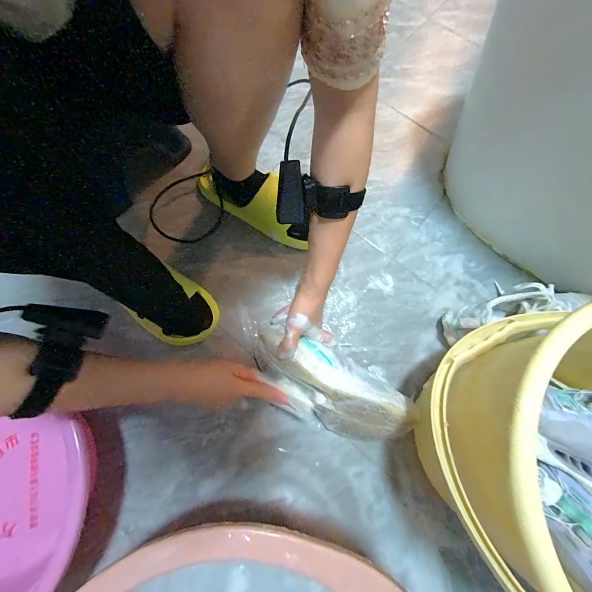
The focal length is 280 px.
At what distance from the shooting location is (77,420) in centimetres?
34.2

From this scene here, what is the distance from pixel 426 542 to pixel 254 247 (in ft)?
1.74

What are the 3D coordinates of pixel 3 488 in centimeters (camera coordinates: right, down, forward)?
(-42.6, 28.0, 41.4)

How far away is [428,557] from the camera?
0.40m

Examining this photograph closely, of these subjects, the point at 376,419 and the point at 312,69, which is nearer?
the point at 312,69

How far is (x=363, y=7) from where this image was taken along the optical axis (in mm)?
192

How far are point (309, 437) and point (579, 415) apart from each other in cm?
32.8

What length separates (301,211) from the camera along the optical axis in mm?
338

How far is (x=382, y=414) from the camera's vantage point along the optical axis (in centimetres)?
37.9

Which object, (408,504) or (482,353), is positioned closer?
(482,353)

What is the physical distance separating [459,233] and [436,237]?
4.3 cm

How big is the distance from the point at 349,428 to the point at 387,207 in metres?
0.41

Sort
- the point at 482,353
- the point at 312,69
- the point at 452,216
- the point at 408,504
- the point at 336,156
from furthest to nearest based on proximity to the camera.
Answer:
the point at 452,216
the point at 408,504
the point at 482,353
the point at 336,156
the point at 312,69

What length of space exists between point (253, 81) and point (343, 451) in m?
0.49

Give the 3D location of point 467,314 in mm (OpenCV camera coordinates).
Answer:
(262, 29, 434)

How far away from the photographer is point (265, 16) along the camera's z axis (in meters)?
0.21

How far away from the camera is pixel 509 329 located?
0.36m

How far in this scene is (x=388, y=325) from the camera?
0.50 m

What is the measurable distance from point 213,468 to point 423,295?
450 mm

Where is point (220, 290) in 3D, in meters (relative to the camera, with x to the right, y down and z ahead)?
(-0.134, -0.009, 0.507)

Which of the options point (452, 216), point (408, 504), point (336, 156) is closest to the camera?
point (336, 156)

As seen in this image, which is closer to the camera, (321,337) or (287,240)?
(321,337)

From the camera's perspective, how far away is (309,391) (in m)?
0.41
